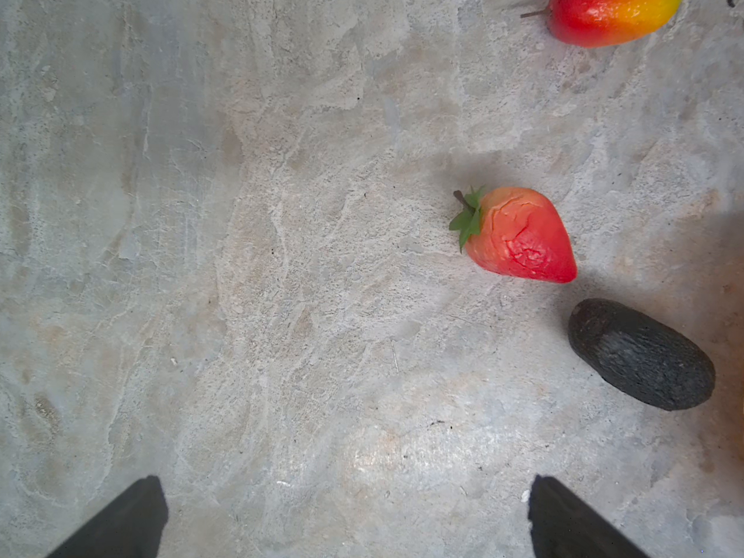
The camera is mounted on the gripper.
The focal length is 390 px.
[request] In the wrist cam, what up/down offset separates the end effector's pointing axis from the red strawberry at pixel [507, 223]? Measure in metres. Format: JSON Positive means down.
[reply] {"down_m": -0.003}
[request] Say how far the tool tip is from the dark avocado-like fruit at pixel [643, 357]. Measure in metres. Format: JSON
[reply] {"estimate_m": 0.234}
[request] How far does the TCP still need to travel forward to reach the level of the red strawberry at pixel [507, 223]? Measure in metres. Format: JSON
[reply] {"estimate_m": 0.153}
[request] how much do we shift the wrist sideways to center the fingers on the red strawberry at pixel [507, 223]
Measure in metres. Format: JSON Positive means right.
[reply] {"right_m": 0.093}
